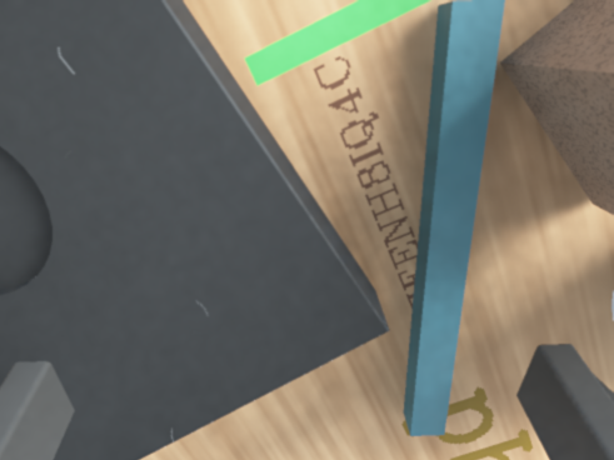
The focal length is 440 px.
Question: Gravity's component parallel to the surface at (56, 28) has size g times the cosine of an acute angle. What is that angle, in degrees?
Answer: About 90°.

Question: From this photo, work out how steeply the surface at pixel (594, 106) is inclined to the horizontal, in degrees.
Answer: About 90°.

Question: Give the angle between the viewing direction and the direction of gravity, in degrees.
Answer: About 23°.

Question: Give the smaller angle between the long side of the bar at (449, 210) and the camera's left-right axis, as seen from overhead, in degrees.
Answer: About 89°.

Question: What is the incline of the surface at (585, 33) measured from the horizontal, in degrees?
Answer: About 90°.

